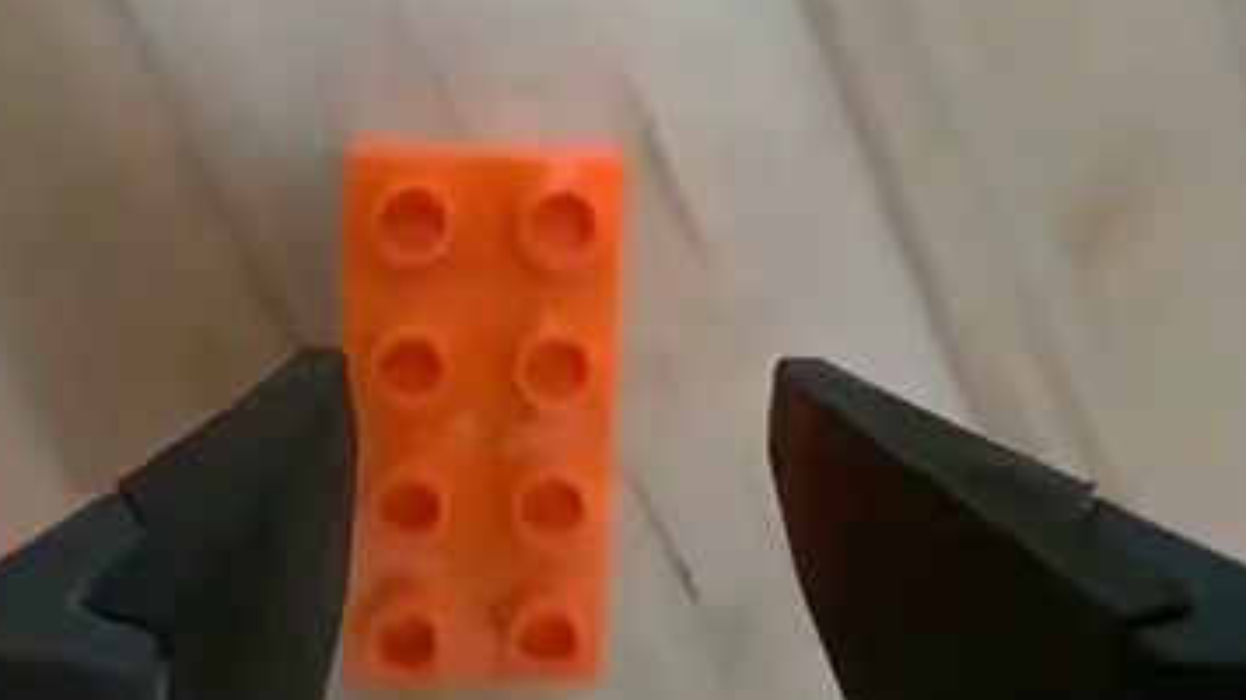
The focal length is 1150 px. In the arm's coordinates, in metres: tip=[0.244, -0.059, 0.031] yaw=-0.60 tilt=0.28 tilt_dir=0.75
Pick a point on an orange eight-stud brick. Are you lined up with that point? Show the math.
Orange eight-stud brick: pixel (481, 411)
Spot straight below the gripper: (569, 373)
Gap right in the image ~ -0.009 m
Gap up in the image ~ -0.005 m
Image right, in the arm's axes = (cos(yaw), sin(yaw)) = (cos(-0.60), sin(-0.60)) = (0.825, -0.565)
Image up, in the arm's axes = (-sin(yaw), cos(yaw)) = (0.565, 0.825)
Move = gap right * image right + gap up * image up = -0.009 * (0.825, -0.565) + (-0.005) * (0.565, 0.825) = (-0.010, 0.001) m
New position = tip + move = (0.244, -0.059) + (-0.010, 0.001) = (0.234, -0.058) m
Distance to move = sqrt((-0.010)**2 + 0.001**2) = 0.010 m
Lined up (within 0.02 m)? 0.010 < 0.02, so yes
